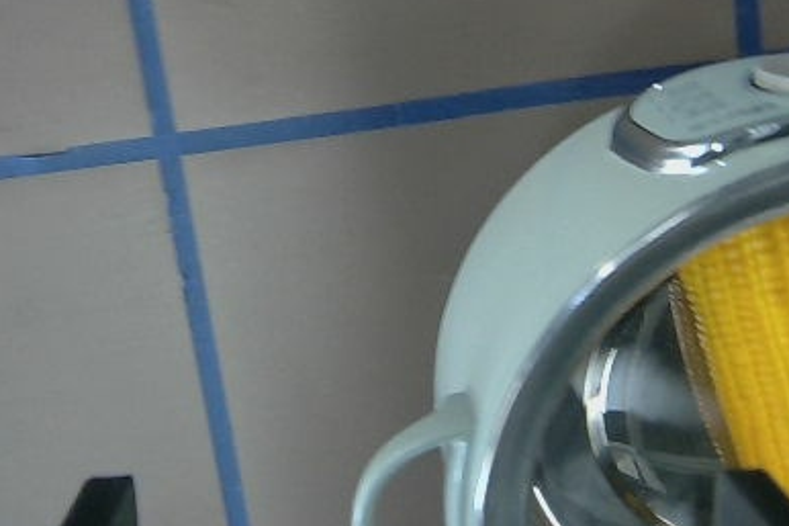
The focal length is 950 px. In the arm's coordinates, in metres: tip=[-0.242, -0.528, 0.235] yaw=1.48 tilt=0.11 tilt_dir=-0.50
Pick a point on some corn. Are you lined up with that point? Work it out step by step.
Corn: at (769, 330)
Spot straight below the gripper: (400, 175)
Gap right in the picture ≈ 0.116 m
Gap up in the picture ≈ -0.029 m
Picture right, in the arm's axes = (cos(yaw), sin(yaw)) = (cos(1.48), sin(1.48)) = (0.091, 0.996)
Picture up, in the arm's axes = (-sin(yaw), cos(yaw)) = (-0.996, 0.091)
Move = gap right × picture right + gap up × picture up = 0.116 × (0.091, 0.996) + (-0.029) × (-0.996, 0.091) = (0.039, 0.113) m
New position = tip + move = (-0.242, -0.528) + (0.039, 0.113) = (-0.203, -0.415) m
Distance to move = √(0.039² + 0.113²) = 0.120 m
Lined up (within 0.02 m)? 0.120 ≥ 0.02, so no
